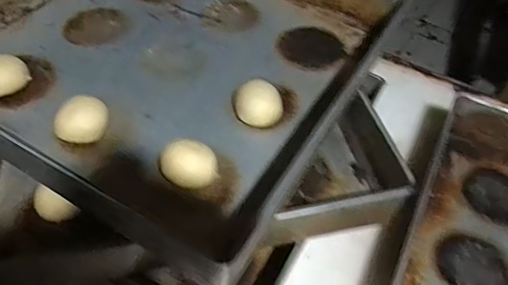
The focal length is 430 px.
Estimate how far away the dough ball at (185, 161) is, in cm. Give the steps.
Endpoints: (159, 163), (217, 163)
True size ≈ 5.2 cm
Size in the image = 217 − 159 = 58 px
Distance = focal length × true size / size in the image = 430 × 5.2 / 58 = 38.6 cm
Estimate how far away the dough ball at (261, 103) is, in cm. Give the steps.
Endpoints: (233, 103), (283, 103)
True size ≈ 5.1 cm
Size in the image = 283 − 233 = 50 px
Distance = focal length × true size / size in the image = 430 × 5.1 / 50 = 43.9 cm
